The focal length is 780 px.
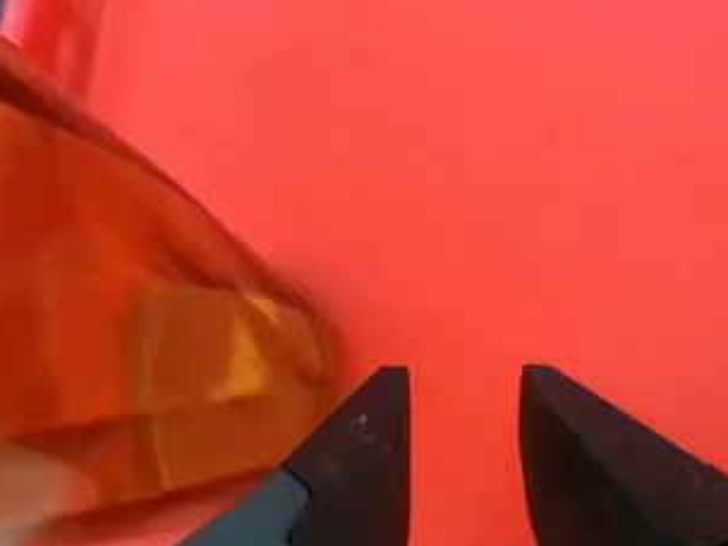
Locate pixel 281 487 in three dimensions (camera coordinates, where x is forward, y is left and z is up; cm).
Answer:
(7.1, 0.7, -2.0)

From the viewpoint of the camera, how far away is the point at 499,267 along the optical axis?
0.174m

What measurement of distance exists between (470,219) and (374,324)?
0.033 metres

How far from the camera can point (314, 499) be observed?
0.222ft

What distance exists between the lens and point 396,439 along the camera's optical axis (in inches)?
3.26

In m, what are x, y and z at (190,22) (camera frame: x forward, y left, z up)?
(0.236, 0.052, 0.075)

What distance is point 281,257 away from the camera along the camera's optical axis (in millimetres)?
197

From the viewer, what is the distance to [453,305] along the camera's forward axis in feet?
0.574

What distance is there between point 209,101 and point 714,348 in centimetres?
14.9

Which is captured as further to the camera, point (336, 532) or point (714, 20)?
point (714, 20)

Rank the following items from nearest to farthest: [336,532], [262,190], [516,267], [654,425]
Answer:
[336,532]
[654,425]
[516,267]
[262,190]

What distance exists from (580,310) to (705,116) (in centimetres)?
5.0

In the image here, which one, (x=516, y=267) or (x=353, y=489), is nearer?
(x=353, y=489)

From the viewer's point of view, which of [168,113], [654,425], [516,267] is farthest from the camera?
[168,113]

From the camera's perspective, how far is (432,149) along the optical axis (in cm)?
19.0

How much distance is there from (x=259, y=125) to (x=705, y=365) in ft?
0.422

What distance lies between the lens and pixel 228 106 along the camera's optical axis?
0.721 ft

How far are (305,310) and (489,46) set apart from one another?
8.0cm

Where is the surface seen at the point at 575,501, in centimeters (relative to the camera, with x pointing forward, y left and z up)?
(8.0, -2.2, -2.4)

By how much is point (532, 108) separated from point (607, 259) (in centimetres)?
4.2

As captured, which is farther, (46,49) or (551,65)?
(46,49)

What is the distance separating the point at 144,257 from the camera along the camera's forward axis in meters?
0.125

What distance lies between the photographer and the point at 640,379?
6.07 inches
